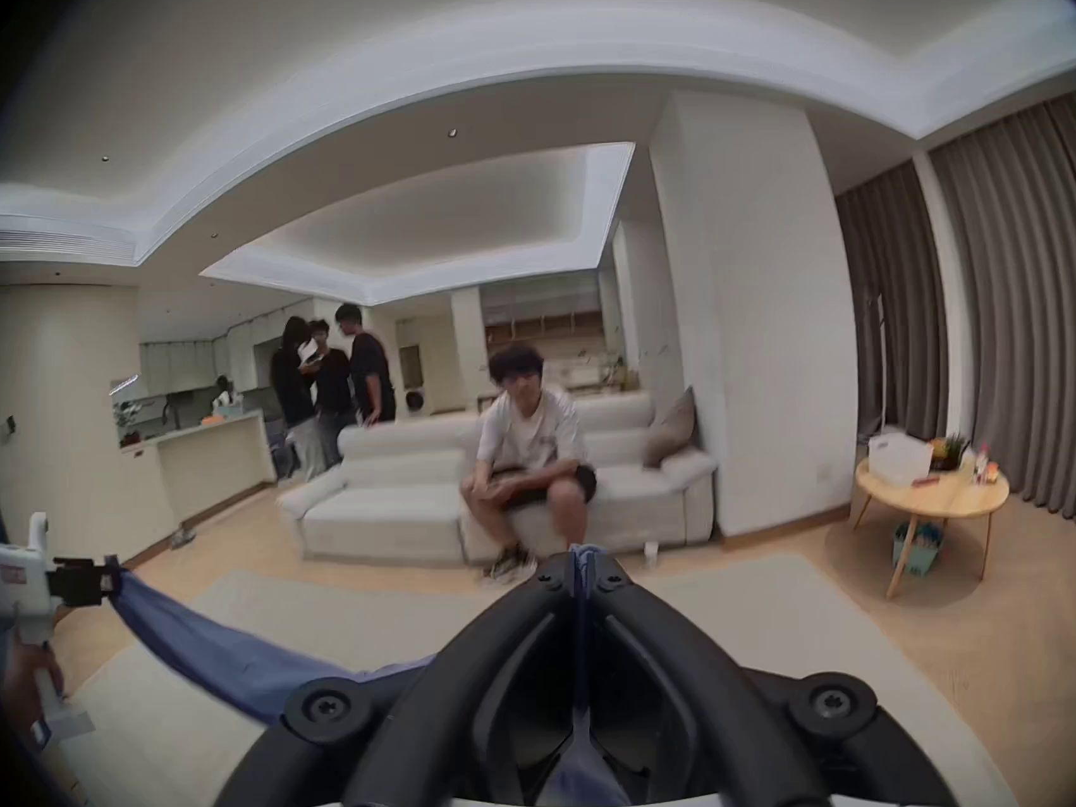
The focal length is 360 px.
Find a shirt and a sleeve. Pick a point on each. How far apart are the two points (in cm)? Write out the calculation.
Shirt: pixel (532, 442), depth ≈ 164.2 cm
Sleeve: pixel (570, 445), depth ≈ 153.2 cm
Difference across the image ≈ 17.6 cm
Depth difference = 164.2 − 153.2 = 11.0 cm
Straight-line distance = √(difference across the image² + depth difference²) = √(17.6² + 11.0²) = 20.8 cm
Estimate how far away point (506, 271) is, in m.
5.204
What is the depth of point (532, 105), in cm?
139.7
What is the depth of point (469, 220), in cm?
353.5
